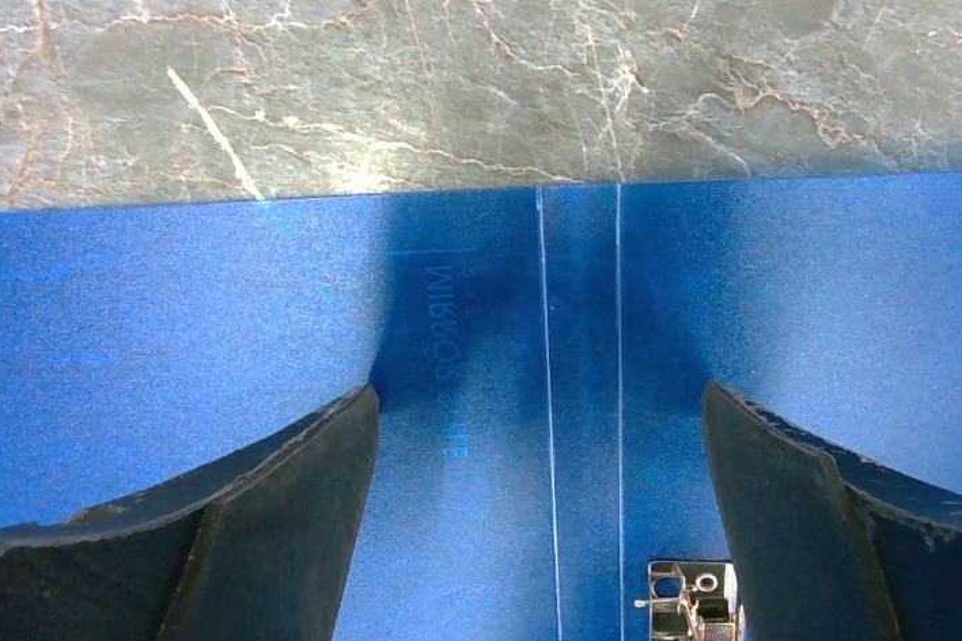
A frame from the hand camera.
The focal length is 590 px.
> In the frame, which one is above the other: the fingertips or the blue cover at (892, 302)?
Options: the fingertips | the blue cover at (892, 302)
the blue cover at (892, 302)
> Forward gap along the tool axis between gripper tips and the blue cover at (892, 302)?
15 millimeters
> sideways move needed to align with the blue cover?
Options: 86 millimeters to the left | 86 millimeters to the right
86 millimeters to the right
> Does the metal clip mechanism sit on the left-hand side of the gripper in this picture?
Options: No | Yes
No
